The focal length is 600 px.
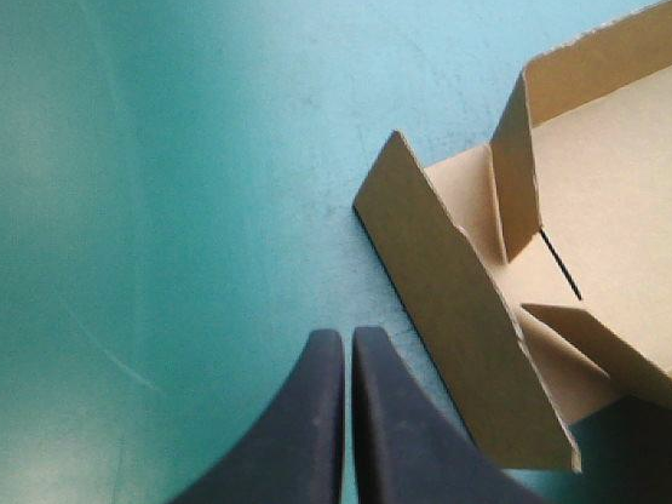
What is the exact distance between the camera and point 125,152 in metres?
0.401

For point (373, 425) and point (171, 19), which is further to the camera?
point (171, 19)

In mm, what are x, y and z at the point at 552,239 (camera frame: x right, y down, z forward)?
(144, -9, 398)

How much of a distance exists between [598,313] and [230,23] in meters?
0.323

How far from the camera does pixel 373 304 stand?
1.251 ft

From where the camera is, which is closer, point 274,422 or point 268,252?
point 274,422

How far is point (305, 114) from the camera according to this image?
41.4 cm

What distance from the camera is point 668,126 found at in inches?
16.69

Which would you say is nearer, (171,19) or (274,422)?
(274,422)

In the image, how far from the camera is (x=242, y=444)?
0.079 m

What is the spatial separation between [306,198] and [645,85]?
26.2 centimetres

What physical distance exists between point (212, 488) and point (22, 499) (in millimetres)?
337

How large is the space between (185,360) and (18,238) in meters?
0.133

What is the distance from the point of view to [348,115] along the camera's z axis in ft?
1.362

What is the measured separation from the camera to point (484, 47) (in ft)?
1.428

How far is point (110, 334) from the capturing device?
1.213 ft

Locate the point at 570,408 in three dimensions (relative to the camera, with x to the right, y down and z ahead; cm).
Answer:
(14.2, 9.5, 37.0)

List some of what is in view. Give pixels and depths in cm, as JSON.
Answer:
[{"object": "bare teal-green cover", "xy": [143, 136], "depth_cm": 40.4}, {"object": "dark slit", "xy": [561, 264], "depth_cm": 39.4}, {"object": "brown box", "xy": [639, 185], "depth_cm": 41.1}]
